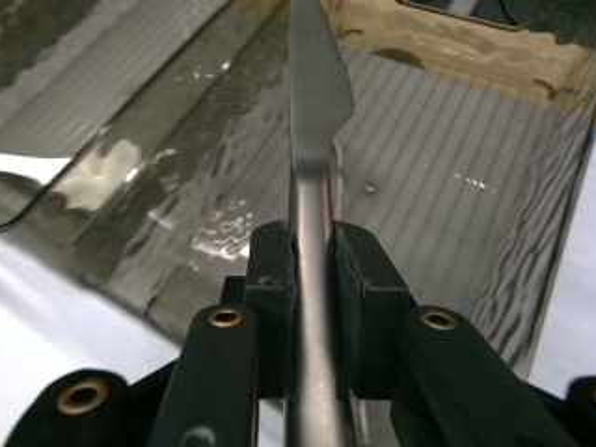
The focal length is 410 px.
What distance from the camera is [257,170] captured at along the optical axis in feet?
0.82

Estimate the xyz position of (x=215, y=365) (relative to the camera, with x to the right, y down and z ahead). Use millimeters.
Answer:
(-12, 21, 58)

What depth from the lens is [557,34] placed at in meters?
0.26

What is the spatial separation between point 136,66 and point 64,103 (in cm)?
6.0

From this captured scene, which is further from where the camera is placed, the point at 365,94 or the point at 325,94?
the point at 365,94

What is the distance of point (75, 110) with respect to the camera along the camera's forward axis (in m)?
0.28

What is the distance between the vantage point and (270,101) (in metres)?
0.25

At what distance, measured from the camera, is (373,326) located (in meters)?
0.08

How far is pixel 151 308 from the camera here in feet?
0.69

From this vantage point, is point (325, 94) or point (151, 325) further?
point (151, 325)

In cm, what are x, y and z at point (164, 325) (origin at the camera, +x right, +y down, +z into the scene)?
(-6.9, 5.3, 20.6)

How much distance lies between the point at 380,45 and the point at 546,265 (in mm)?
212

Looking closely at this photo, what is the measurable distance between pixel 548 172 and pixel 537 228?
0.125 ft

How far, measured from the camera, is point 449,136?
0.850ft

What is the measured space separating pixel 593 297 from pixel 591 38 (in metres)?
0.15

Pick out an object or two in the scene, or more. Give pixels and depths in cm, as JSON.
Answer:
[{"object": "smoky brown translucent bin", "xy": [472, 151], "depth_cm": 25.3}, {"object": "silver knife", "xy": [311, 140], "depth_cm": 15.1}, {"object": "serrated steel knife", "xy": [317, 112], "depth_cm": 16.0}]

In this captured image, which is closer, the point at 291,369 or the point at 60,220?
the point at 291,369

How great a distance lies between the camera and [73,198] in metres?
0.17
